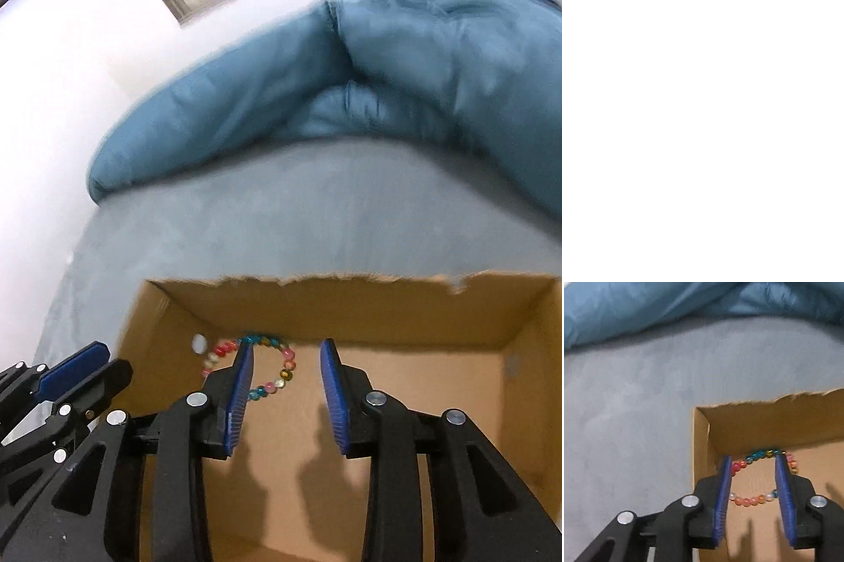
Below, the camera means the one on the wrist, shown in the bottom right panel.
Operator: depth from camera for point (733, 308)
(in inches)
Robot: 17.4 in.
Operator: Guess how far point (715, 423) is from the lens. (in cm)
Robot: 20.9 cm.
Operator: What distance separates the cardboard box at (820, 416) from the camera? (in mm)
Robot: 201 mm.
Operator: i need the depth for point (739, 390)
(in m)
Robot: 0.338 m.
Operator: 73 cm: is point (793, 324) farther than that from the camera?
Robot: Nope.
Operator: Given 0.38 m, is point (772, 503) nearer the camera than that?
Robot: Yep.
